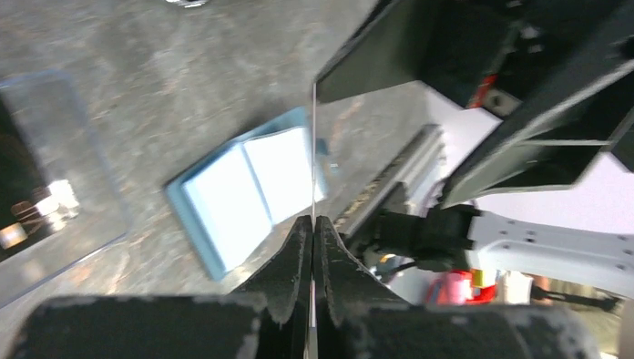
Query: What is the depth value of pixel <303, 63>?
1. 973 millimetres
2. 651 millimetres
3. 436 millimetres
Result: 3
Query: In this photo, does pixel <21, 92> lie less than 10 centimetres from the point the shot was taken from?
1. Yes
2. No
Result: 2
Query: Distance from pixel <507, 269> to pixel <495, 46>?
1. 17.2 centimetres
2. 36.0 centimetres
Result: 2
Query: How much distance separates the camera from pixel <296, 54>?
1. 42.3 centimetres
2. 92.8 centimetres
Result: 1
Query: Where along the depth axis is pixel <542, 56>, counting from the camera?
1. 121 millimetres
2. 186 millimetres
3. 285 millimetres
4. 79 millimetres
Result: 2
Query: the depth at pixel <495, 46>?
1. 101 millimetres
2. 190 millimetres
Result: 2
